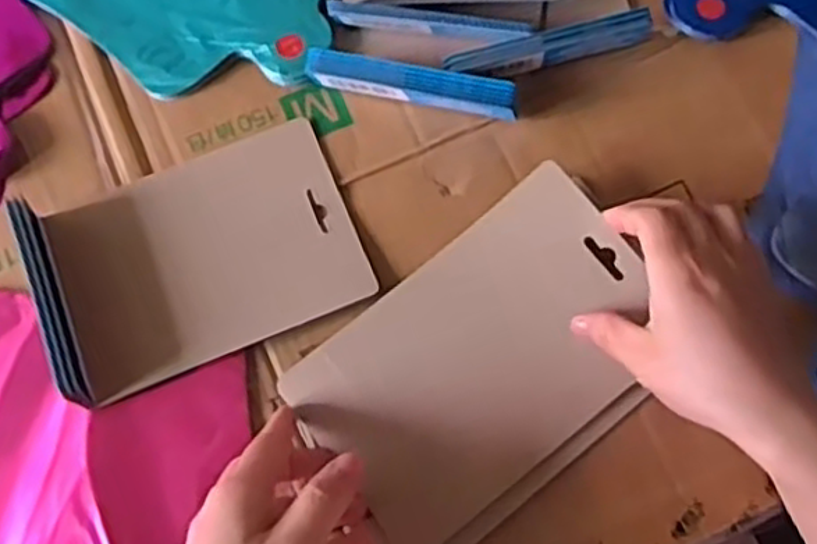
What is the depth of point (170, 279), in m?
0.441
